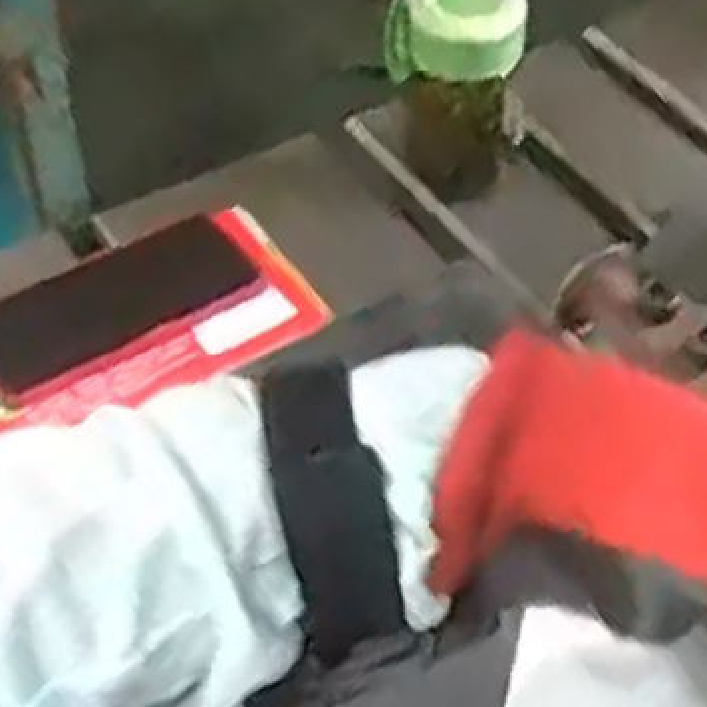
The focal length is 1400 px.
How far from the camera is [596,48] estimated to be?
99.0cm

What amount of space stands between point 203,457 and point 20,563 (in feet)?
0.143

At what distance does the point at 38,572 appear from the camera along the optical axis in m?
0.296

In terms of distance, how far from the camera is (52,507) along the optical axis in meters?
0.302

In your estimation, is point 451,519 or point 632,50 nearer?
point 451,519

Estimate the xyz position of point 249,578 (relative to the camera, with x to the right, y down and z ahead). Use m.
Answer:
(-0.023, 0.049, 0.306)

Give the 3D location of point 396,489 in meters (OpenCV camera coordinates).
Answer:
(0.009, 0.029, 0.298)

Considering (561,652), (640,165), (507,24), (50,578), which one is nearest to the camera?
(50,578)

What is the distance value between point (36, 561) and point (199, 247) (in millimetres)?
544

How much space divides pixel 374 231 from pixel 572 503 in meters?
0.677

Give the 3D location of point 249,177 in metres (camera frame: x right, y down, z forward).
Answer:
(-0.068, -0.116, 0.936)

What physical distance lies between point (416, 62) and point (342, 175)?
0.454ft

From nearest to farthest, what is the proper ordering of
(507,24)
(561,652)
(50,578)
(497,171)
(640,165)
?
(50,578) < (561,652) < (507,24) < (497,171) < (640,165)

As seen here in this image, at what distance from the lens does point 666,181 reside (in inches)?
39.30

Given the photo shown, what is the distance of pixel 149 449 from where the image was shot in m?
0.308

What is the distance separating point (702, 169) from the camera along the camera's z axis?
100.7 centimetres

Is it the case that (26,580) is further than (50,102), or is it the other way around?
(50,102)

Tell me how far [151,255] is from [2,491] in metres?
0.535

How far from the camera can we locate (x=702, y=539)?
0.969 ft

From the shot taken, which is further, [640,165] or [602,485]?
[640,165]

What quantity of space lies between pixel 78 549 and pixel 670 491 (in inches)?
4.98

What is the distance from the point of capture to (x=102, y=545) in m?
0.298

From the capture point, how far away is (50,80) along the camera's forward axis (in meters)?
1.109
